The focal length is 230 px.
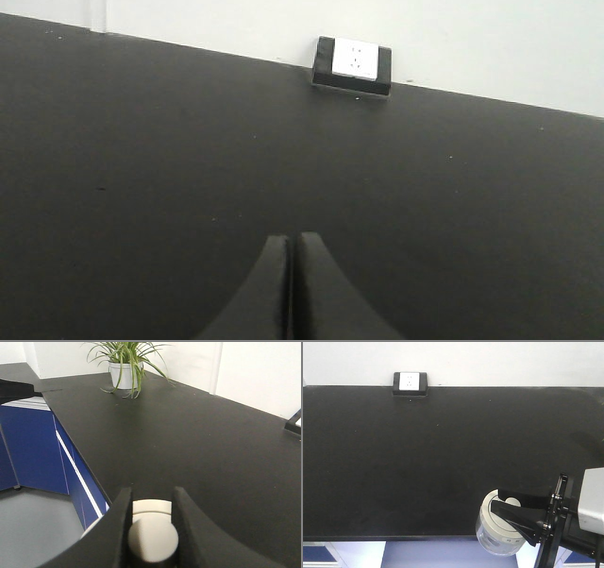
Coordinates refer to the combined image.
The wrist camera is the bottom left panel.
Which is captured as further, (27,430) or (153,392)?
(27,430)

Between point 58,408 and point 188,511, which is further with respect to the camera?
point 58,408

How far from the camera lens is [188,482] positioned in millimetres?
537

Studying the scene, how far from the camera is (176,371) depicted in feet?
4.550

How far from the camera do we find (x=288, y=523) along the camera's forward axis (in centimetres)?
43.2

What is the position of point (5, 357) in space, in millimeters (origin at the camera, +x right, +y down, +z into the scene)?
(-1115, -695, 1811)

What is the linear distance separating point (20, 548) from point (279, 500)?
1.277 metres

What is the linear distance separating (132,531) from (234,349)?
107.5 centimetres

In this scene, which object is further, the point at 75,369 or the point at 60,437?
the point at 75,369

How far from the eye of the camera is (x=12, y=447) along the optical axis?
1.365 metres

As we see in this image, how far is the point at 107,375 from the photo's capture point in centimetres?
149.6

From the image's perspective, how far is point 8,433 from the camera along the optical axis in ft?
4.306

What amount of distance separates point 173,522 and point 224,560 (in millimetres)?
44

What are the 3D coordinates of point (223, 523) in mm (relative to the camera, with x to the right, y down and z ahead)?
(135, 141, 431)

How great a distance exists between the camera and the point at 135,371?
47.07 inches

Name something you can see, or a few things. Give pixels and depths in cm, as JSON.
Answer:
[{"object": "off-white lid", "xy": [151, 506], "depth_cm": 12.9}, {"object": "potted plant", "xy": [124, 363], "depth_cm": 118.4}]

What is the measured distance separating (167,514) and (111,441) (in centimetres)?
61.9

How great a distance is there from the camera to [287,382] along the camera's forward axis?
84.1cm
